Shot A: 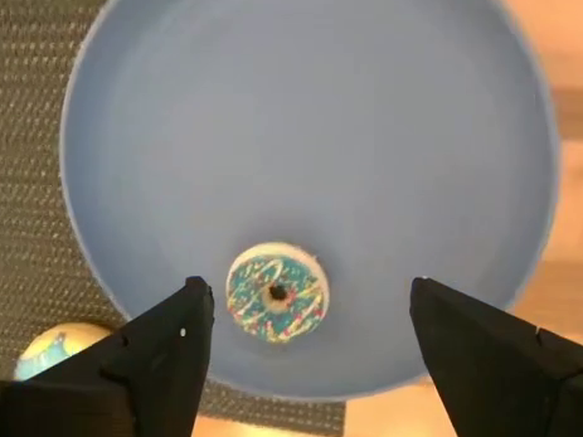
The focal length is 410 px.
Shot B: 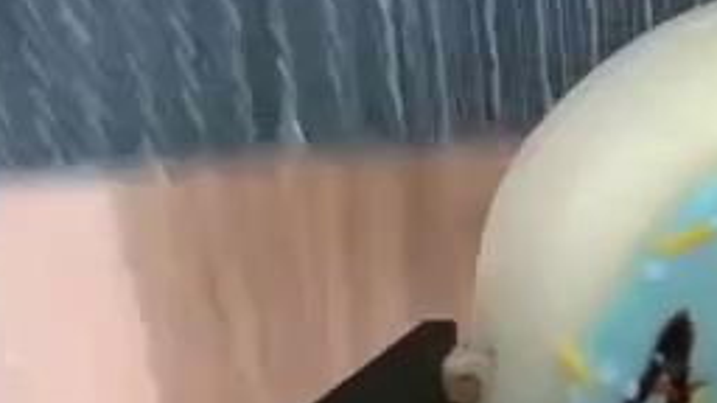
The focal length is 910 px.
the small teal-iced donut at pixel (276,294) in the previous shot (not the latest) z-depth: 194 millimeters
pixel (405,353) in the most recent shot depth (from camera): 94 millimeters
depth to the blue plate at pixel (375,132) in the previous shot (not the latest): 167 millimeters
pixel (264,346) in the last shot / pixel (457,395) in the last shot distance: 65 millimeters
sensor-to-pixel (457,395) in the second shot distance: 91 millimeters
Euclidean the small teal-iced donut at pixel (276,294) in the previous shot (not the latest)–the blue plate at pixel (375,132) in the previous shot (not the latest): 86 millimeters
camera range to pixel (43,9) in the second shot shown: 141 millimeters
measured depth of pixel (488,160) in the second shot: 137 millimeters
